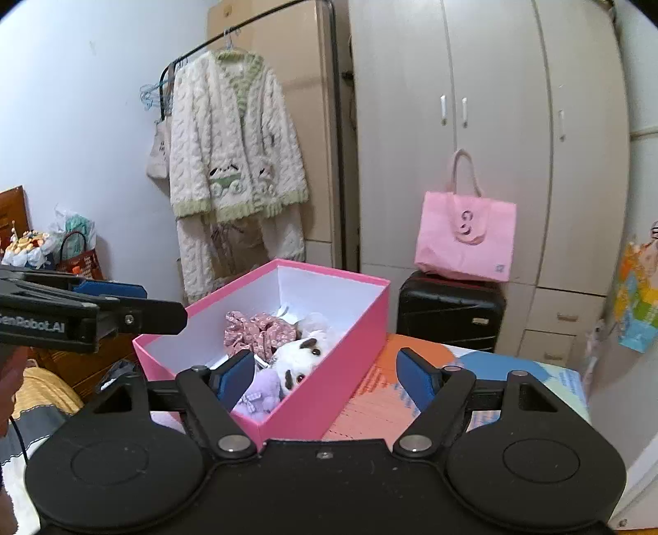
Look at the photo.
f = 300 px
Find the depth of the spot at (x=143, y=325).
About 0.141m from the camera.
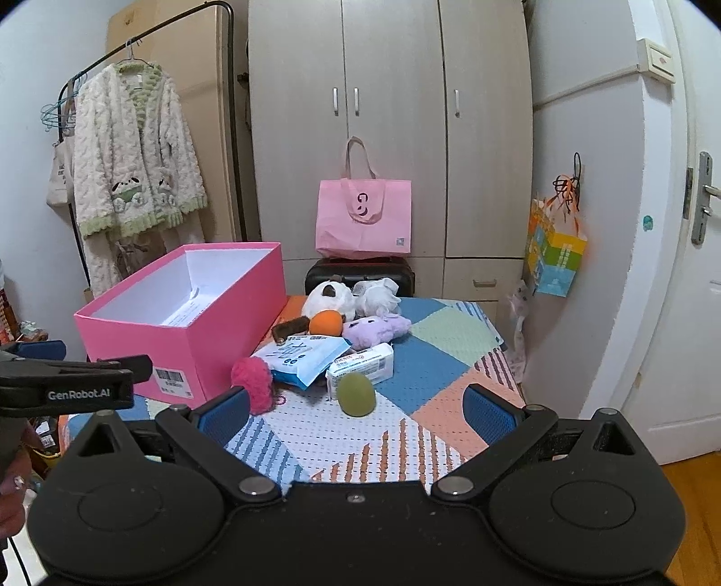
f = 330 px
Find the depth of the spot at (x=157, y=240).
About 1.338m from the camera.
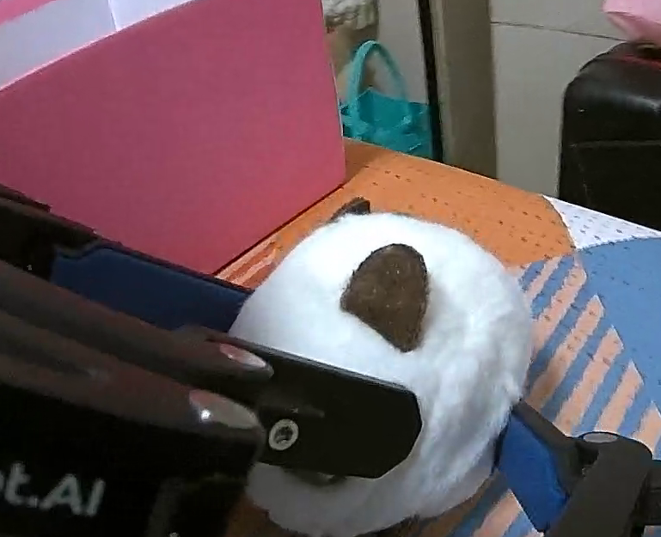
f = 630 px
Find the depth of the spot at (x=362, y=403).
About 0.102m from the camera.
